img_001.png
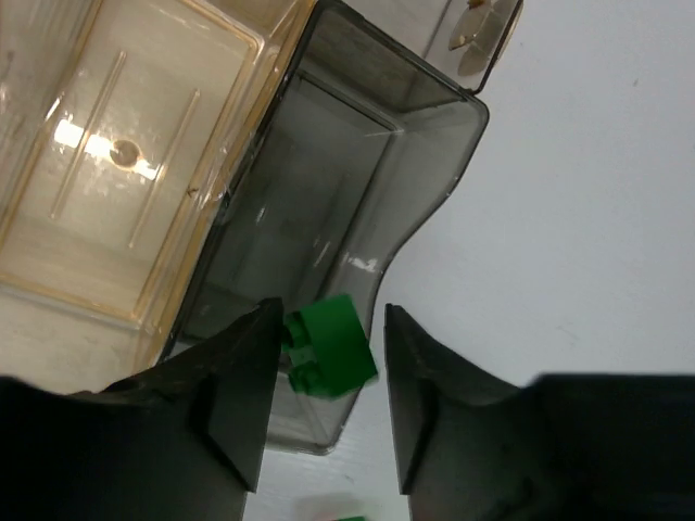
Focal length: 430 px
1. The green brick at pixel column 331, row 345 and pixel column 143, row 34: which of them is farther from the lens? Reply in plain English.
Pixel column 143, row 34 is more distant.
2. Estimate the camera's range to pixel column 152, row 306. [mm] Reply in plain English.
I'd estimate 203 mm.
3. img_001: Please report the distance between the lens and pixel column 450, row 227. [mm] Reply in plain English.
It's 253 mm away.
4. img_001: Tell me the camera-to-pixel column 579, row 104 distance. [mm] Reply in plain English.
Roughly 266 mm from the viewpoint.
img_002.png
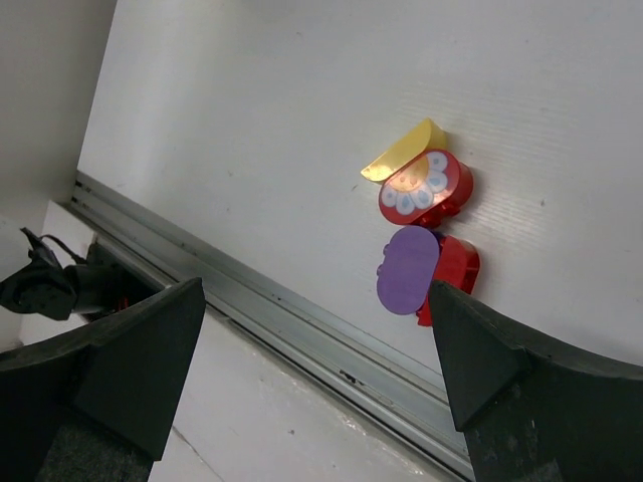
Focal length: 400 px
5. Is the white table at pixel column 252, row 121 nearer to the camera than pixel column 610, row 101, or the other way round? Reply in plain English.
Pixel column 610, row 101 is closest.
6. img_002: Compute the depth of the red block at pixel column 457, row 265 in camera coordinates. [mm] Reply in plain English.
That's 253 mm.
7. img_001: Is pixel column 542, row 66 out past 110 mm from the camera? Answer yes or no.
Yes
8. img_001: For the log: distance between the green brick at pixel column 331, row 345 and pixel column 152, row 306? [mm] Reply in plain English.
~108 mm
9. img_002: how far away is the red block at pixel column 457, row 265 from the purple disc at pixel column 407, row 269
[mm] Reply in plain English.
Just about 34 mm.
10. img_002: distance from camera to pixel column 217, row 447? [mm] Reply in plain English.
Looks like 409 mm.
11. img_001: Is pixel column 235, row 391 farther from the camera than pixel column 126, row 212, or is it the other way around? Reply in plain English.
It's pixel column 126, row 212.
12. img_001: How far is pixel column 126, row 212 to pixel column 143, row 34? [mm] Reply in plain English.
Approximately 77 mm.
